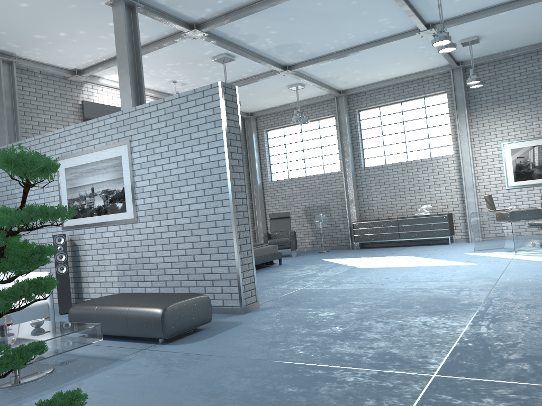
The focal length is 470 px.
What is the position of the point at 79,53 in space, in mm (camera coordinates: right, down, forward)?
(-3153, -2473, 7735)

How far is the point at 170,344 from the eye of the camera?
3.97m

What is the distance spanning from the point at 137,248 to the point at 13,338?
2398 millimetres

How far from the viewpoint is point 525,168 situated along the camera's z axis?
9955mm

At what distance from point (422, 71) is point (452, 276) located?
6.27 m

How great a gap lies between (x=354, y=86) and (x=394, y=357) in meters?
9.43

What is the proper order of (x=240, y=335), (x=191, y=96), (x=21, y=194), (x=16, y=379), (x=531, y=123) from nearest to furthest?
(x=16, y=379)
(x=240, y=335)
(x=191, y=96)
(x=21, y=194)
(x=531, y=123)

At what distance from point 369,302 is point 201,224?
200 cm

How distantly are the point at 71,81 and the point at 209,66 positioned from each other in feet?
8.45

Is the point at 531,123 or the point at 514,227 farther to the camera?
the point at 531,123

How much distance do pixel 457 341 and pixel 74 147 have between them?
5304 mm

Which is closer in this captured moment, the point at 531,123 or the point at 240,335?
the point at 240,335

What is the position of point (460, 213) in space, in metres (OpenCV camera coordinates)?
(4.30, 0.23, 10.68)

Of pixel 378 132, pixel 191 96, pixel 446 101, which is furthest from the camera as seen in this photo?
pixel 378 132

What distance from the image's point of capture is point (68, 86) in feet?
28.4

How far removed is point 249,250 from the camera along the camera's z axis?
204 inches

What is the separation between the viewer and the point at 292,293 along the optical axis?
596 cm

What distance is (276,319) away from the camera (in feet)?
15.0

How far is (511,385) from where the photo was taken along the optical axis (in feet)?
7.97

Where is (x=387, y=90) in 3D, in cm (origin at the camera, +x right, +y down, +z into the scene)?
(285, -276, 1148)

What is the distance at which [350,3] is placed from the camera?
688 centimetres

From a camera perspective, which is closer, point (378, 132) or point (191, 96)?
point (191, 96)

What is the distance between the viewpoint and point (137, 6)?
6039 mm
